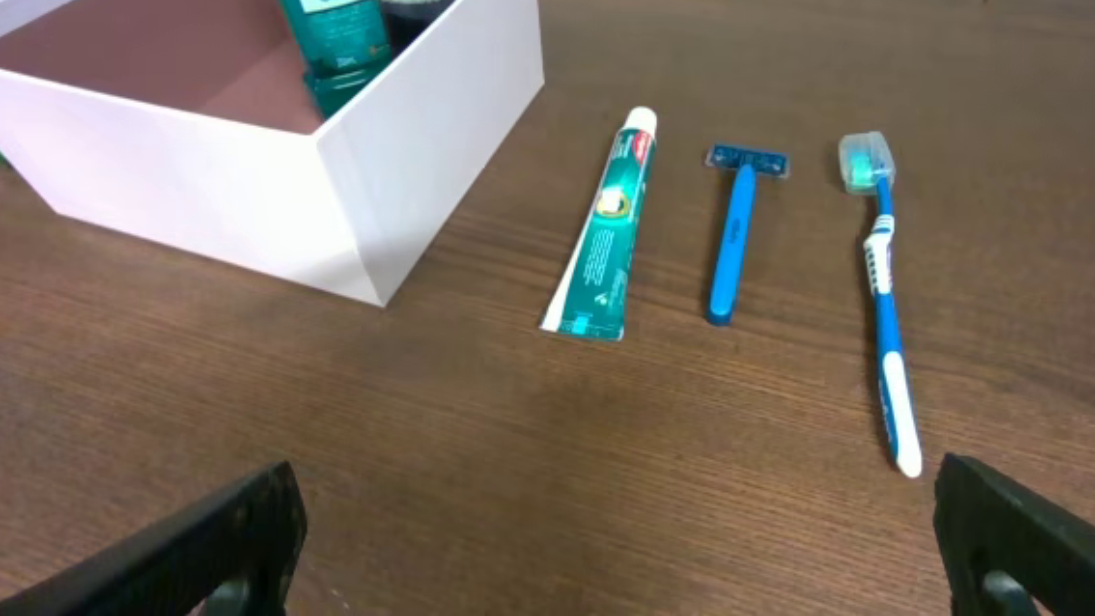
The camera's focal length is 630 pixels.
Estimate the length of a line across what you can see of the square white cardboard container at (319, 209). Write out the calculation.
Real size ≈ 25.0 cm
Edge pixels: (80, 217), (542, 83)
Size in pixels = √((542 - 80)² + (217 - 83)²) = 481 px
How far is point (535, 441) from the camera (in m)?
0.237
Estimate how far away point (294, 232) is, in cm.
25.5
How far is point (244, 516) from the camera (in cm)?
8.0
